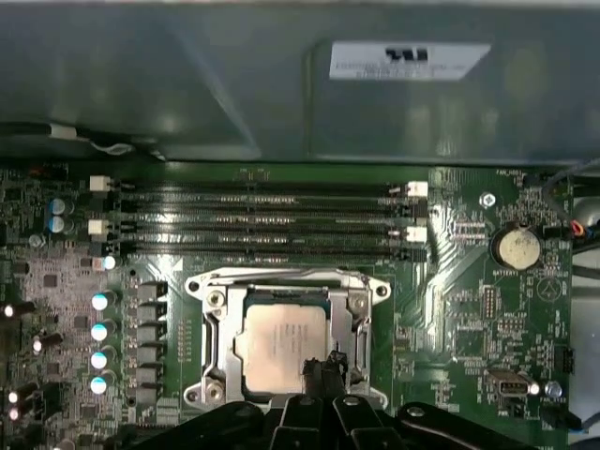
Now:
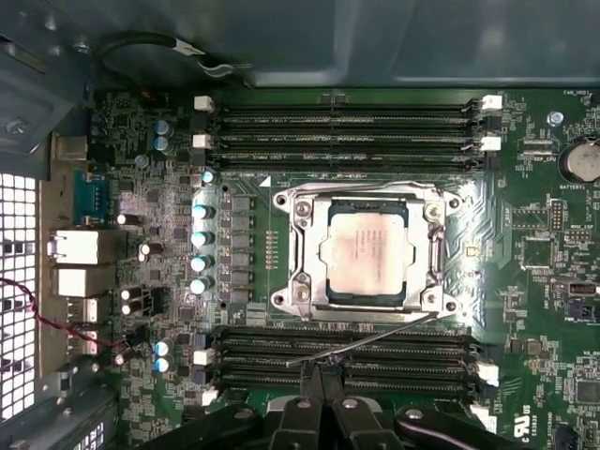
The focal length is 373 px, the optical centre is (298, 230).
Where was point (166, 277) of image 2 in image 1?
[66, 370]
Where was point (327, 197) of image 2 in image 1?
[242, 286]
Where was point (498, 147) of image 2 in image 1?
[424, 238]
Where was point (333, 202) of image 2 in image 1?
[249, 291]
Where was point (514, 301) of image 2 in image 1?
[445, 395]
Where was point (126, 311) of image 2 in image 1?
[14, 416]
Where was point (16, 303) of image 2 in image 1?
out of view
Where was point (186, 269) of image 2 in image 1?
[88, 362]
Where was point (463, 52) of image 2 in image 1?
[380, 143]
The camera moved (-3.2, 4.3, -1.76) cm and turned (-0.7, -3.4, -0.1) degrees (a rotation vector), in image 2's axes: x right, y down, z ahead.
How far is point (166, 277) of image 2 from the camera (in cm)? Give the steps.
Same point in image 1: (66, 370)
Lens distortion: small
Corrected for the turn = (66, 370) rotated by (0.7, 3.4, 0.1) degrees = (96, 360)
Parallax in y = 360 - 277 = 83 px
Pixels from centre = 360 - 230 = 130 px
Depth = (focal length * move down - pixels from centre * move ahead) / parallax = (373 * 4.3 - 130 * (-1.76)) / 83 = (1603.9 - (-228.8)) / 83 = 1832.7 / 83 = 22.1 cm
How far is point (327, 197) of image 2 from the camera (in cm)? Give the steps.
Same point in image 1: (242, 286)
Lens distortion: small
Corrected for the turn = (242, 286) rotated by (0.7, 3.4, 0.1) degrees = (264, 281)
Parallax in y = 281 - 197 = 84 px
Pixels from centre = 281 - 230 = 51 px
Depth = (focal length * move down - pixels from centre * move ahead) / parallax = (373 * 4.3 - 51 * (-1.76)) / 84 = (1603.9 - (-89.76)) / 84 = 1693.66 / 84 = 20.2 cm
